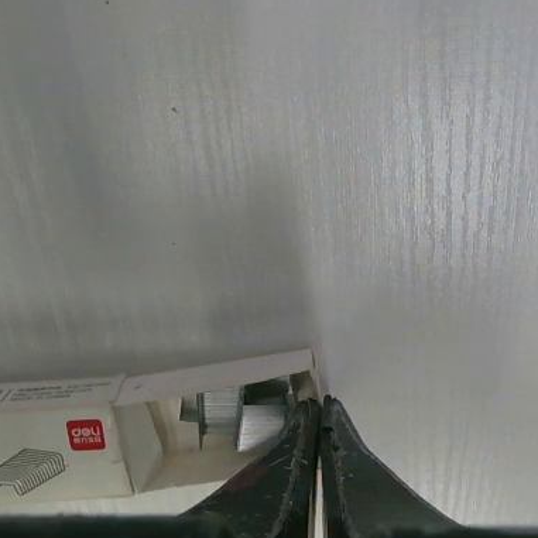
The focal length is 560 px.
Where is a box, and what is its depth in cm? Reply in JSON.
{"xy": [78, 438], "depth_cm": 13.5}
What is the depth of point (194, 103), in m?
0.123
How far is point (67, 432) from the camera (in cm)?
13.4
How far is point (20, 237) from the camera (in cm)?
13.3
